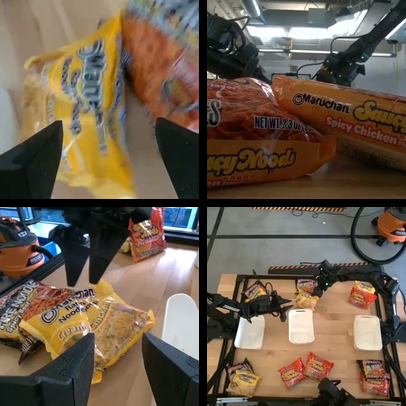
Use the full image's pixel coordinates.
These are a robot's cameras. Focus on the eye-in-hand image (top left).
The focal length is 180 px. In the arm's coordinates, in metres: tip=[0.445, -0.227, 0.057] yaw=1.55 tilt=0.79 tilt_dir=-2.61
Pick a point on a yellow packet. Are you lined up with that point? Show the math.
Yellow packet: at (86, 119)
Where the gripper would land if it went straight down: (125, 134)
Gap right in the picture: about -0.023 m
Gap up in the picture: about 0.010 m
Picture right, in the arm's axes = (cos(yaw), sin(yaw)) = (cos(1.55), sin(1.55)) = (0.021, 1.000)
Picture up, in the arm's axes = (-sin(yaw), cos(yaw)) = (-1.000, 0.021)
Move = gap right * picture right + gap up * picture up = -0.023 * (0.021, 1.000) + 0.010 * (-1.000, 0.021) = (-0.010, -0.023) m
New position = tip + move = (0.445, -0.227) + (-0.010, -0.023) = (0.435, -0.250) m
Length of the move = sqrt((-0.010)^2 + (-0.023)^2) = 0.025 m
Lined up (within 0.02 m)? 0.025 >= 0.02, so no
